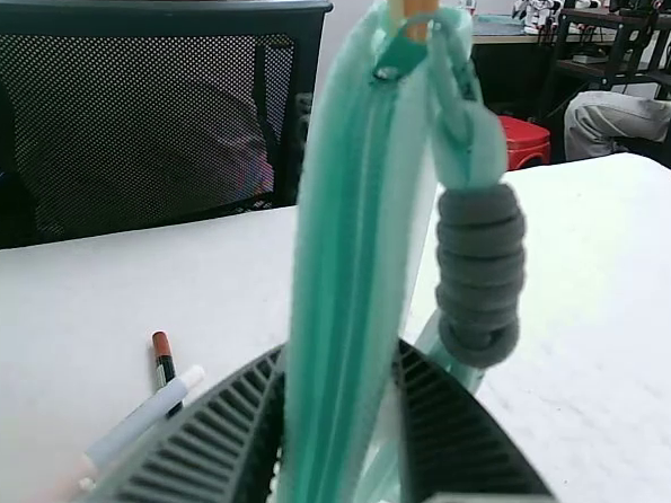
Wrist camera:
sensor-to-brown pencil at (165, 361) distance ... 342mm
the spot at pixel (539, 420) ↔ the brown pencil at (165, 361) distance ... 251mm
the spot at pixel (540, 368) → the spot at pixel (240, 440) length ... 332mm
